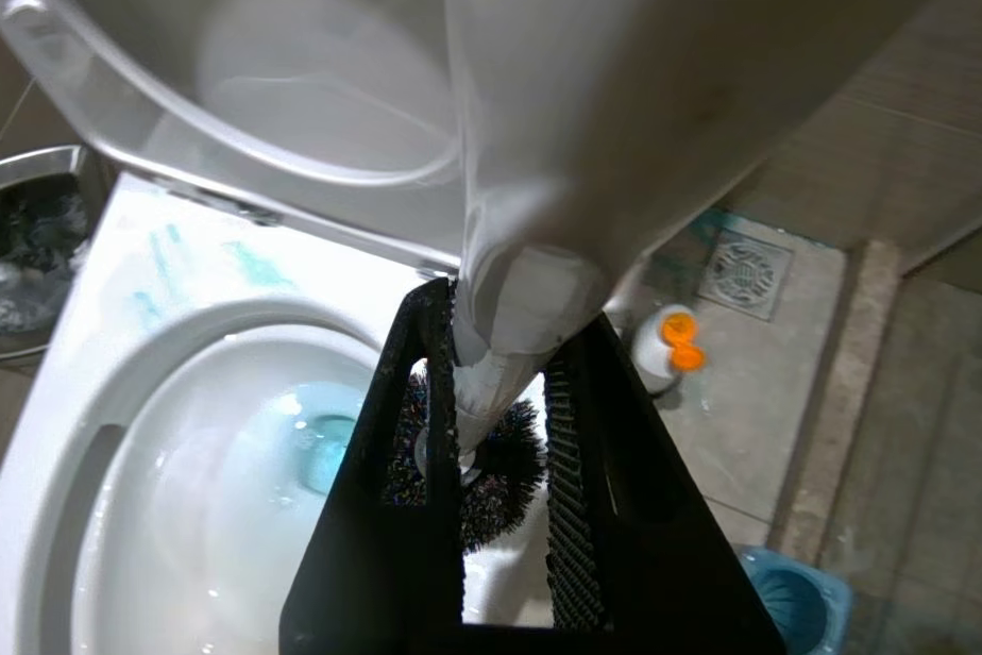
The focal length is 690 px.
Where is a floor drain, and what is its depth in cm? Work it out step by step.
Location: (746, 270)
Opposite edges: (710, 262), (780, 286)
Apparent span = √((780 − 710)² + (286 − 262)²) = 74 px
Actual span ≈ 9.0 cm
Depth = focal length × actual span / apparent span = 690 × 9.0 / 74 = 83.9 cm
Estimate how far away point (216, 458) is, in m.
0.625
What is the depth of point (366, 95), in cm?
37.8
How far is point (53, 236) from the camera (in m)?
0.819
